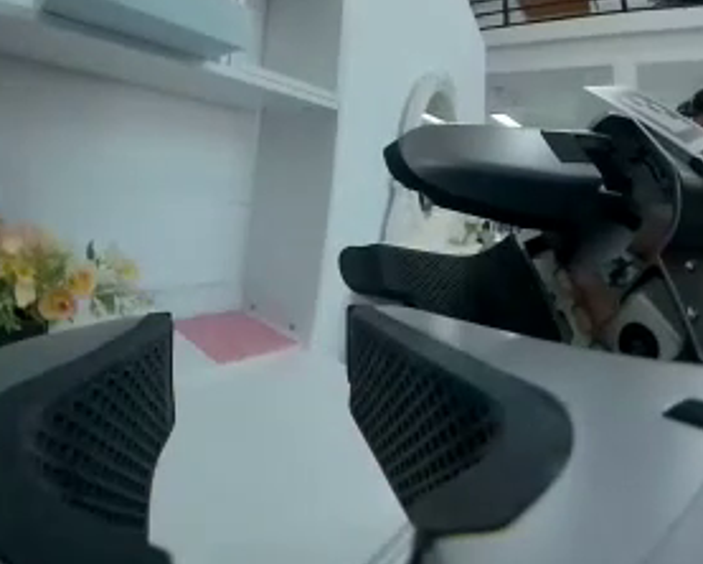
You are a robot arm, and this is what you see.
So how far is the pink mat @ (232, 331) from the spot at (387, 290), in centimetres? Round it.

71 centimetres

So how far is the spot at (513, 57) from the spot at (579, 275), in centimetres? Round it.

476 centimetres

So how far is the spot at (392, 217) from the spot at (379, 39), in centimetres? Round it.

68 centimetres

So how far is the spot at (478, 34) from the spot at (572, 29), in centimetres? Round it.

236 centimetres

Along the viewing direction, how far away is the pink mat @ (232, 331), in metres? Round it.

0.84 metres

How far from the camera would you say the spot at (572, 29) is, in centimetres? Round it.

347 centimetres

